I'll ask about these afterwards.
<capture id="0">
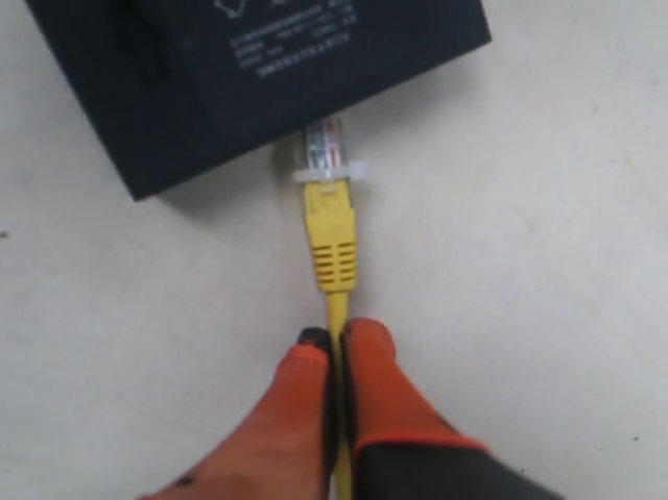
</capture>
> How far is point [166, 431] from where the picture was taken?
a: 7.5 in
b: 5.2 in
b
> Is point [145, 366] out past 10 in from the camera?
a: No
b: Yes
a
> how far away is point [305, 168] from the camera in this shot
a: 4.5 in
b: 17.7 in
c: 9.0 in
a
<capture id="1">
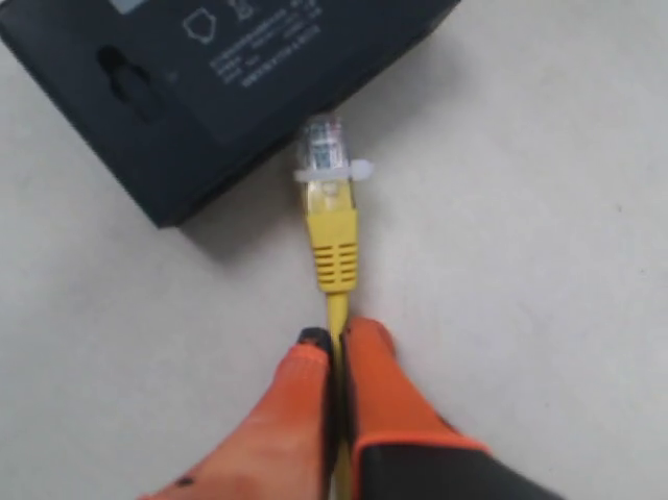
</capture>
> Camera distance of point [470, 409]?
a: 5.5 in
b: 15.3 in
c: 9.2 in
a
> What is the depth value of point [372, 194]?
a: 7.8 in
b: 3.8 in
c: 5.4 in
c
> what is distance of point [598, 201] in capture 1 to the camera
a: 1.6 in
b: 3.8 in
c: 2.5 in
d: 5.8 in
d
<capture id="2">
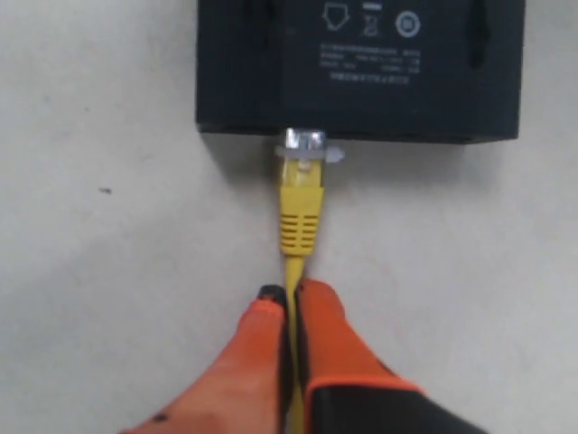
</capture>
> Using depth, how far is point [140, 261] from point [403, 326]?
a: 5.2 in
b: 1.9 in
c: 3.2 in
c
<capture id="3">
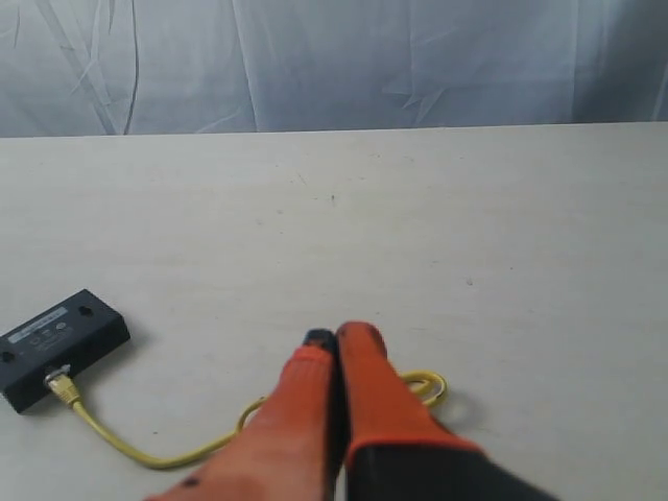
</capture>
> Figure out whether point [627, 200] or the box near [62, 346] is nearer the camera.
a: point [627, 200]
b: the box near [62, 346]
b
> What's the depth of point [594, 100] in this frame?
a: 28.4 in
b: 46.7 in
a
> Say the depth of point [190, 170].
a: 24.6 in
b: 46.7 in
a
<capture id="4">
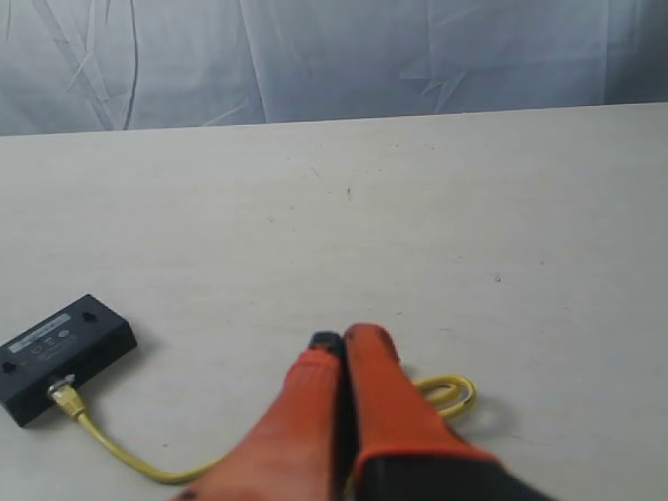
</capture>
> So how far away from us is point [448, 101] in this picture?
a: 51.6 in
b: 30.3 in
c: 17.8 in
b
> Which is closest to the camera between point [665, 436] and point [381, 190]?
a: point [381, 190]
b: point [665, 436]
b
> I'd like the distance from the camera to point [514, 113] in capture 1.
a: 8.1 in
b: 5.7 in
b
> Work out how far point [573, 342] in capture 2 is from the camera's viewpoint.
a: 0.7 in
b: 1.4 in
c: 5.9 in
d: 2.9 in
c
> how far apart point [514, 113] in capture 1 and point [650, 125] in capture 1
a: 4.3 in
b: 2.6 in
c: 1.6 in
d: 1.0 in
c
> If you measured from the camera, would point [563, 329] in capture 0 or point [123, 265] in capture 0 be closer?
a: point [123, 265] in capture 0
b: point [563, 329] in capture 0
a
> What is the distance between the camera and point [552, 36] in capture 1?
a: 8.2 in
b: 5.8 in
b
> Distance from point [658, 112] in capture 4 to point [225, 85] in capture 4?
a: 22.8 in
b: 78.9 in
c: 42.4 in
a
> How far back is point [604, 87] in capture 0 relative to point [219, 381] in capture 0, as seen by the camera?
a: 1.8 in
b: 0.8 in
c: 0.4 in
b
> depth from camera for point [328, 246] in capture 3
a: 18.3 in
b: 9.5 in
a
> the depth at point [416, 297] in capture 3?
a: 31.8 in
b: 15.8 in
b
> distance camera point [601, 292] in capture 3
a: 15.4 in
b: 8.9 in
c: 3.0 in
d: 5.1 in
a
